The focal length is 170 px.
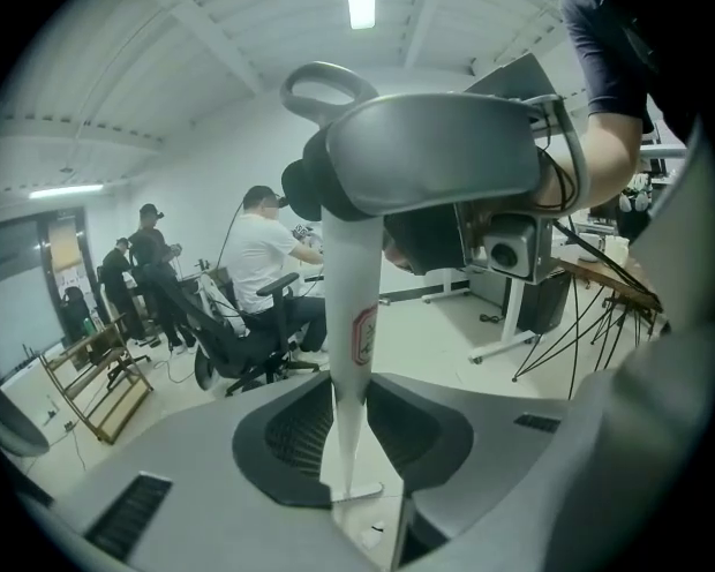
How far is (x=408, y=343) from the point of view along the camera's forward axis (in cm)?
132.6

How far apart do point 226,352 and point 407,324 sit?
1.389 meters

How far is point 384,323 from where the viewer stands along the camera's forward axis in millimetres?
1639

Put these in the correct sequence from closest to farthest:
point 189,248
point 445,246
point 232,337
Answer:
point 445,246 → point 232,337 → point 189,248

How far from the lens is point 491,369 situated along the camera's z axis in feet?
2.955

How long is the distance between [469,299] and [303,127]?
8.395 feet

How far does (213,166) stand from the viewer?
4.707 feet

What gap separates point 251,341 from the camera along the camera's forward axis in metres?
0.788

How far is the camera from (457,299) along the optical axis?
71.04 inches

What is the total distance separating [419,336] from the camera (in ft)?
4.511

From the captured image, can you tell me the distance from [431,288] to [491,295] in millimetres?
652

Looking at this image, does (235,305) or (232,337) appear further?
(235,305)

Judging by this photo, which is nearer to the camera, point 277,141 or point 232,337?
point 232,337

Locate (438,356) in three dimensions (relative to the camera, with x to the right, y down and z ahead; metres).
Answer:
(0.570, 0.497, 1.121)

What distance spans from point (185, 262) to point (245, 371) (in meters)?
2.286

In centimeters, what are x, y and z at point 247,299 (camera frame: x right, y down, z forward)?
(-64.9, 8.2, 91.7)

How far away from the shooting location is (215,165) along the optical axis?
1.432 m

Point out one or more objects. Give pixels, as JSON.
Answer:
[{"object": "white handle", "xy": [351, 326]}]
